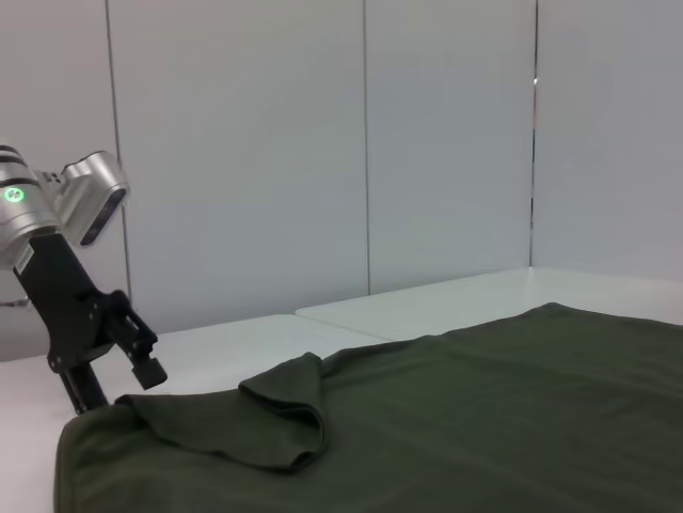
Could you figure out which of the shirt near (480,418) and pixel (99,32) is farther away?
Pixel (99,32)
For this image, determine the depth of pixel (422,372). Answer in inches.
25.2 in
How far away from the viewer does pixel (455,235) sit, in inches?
48.1 in
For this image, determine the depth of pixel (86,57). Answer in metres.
0.834 m
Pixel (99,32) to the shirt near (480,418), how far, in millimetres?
677 mm
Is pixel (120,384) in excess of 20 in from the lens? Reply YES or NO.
YES
